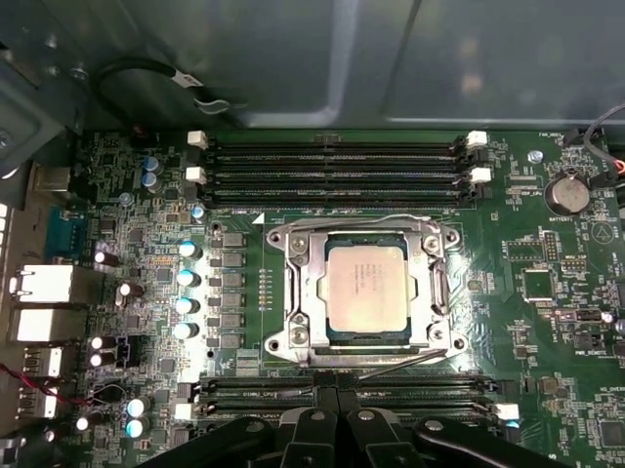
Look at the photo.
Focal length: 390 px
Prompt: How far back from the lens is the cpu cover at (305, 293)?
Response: Approximately 196 millimetres

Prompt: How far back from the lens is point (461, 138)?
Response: Approximately 204 millimetres

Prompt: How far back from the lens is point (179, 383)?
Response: Approximately 175 millimetres

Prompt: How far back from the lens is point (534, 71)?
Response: Approximately 172 millimetres

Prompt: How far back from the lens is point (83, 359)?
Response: Approximately 193 millimetres

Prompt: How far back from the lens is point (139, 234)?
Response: Approximately 205 millimetres

